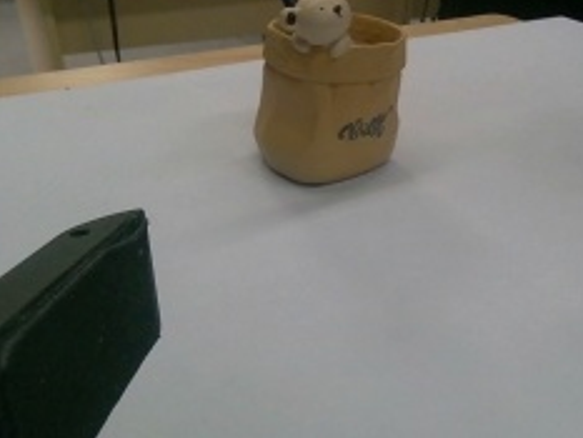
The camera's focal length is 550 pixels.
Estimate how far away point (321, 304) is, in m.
0.229
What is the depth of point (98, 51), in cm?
147.5
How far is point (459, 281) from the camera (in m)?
0.249
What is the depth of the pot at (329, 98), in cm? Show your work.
Actual span ~ 7.5 cm
Edge pixels: (262, 75), (399, 88)
Apparent span = sqrt((399 - 262)**2 + (88 - 75)**2) = 138 px
Depth = focal length * actual span / apparent span = 550 * 7.5 / 138 = 29.9 cm
